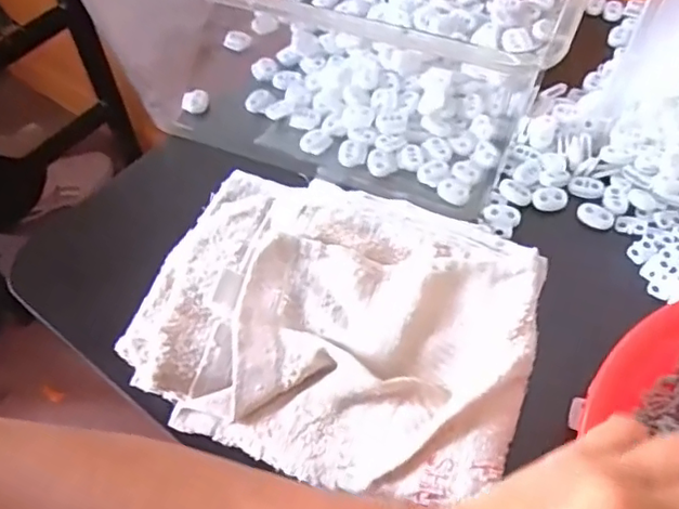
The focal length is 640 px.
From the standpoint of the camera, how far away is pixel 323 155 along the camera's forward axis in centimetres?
44.6

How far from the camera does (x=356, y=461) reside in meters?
0.306

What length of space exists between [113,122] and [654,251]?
1105 millimetres

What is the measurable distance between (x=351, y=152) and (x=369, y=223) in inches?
2.91

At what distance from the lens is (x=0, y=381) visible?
1.184 meters

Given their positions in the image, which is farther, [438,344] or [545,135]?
[545,135]

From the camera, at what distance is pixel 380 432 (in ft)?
1.016

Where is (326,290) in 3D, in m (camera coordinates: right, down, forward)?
(-0.007, 0.021, 0.362)

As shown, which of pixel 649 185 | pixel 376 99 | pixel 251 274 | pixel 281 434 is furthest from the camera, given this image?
pixel 376 99

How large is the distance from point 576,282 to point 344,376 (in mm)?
158

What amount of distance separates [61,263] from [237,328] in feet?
0.487

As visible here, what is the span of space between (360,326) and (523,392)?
9.2 cm

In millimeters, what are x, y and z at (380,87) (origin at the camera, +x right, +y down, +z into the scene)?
(30, -122, 468)

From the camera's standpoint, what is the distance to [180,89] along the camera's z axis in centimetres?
49.1

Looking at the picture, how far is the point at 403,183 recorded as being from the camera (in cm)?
42.5

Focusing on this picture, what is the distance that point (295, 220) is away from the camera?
1.282 ft

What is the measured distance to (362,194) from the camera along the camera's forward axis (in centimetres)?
41.4

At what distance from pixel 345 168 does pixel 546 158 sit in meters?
0.135

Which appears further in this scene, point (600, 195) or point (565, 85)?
point (565, 85)

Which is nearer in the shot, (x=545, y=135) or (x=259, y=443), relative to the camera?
(x=259, y=443)

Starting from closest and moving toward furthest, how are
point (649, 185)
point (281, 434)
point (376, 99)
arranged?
point (281, 434), point (649, 185), point (376, 99)

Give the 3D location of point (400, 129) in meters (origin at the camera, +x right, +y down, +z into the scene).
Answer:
(0.043, -0.088, 0.449)

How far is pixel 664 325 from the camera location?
32.8 centimetres
